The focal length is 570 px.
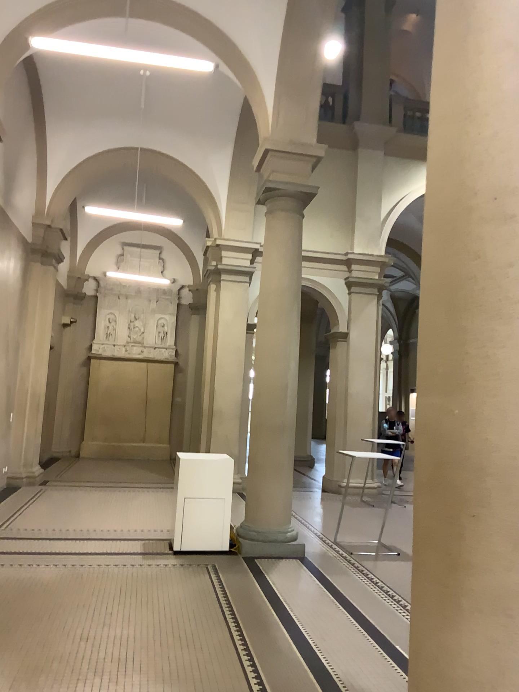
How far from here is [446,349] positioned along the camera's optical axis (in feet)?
8.27

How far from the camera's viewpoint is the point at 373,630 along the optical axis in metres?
4.14

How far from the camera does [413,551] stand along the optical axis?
8.15 ft

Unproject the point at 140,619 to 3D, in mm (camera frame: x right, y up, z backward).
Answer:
(-848, -2016, -4129)

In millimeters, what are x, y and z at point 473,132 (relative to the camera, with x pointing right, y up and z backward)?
(955, 917, -2557)

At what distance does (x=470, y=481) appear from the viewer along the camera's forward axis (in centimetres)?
237

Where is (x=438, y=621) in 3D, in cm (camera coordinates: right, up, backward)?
(74, -116, -236)

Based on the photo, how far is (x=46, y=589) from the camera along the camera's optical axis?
4465mm

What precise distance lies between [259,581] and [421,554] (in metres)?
2.88

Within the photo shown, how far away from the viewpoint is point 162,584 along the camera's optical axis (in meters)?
4.78

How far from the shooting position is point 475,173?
2523mm

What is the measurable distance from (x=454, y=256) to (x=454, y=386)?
1.88 feet

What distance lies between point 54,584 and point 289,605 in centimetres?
188

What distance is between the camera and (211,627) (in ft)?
13.4

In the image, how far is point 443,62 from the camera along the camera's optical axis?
2.70 meters
